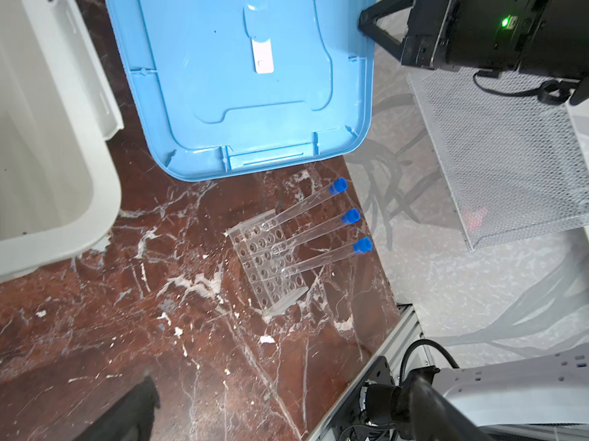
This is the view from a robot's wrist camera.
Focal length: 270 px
Question: Of two statements, 'the white tub at pixel x=11, y=188 is left of the centre' and 'the white tub at pixel x=11, y=188 is right of the centre', which is true, the first or the second?
Answer: the first

Question: Would the part of the white tub at pixel x=11, y=188 survive a crop that discards the left half of the image?
Answer: no

